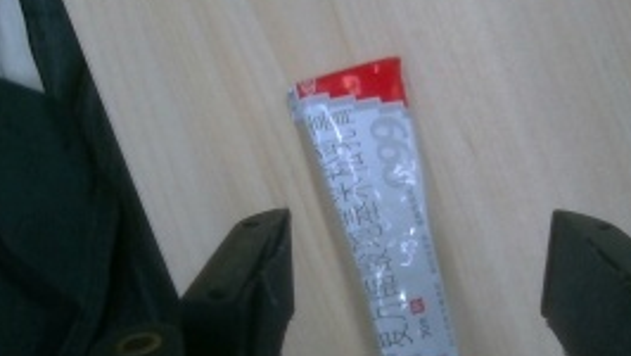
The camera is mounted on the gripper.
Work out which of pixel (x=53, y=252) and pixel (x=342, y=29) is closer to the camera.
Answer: pixel (x=342, y=29)
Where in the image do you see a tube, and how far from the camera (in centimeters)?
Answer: (x=380, y=221), 13.7 centimeters
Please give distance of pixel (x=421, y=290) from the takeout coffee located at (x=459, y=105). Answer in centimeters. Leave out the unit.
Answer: Takeout coffee not visible
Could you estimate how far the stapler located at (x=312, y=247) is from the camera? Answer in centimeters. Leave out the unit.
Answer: Not in frame
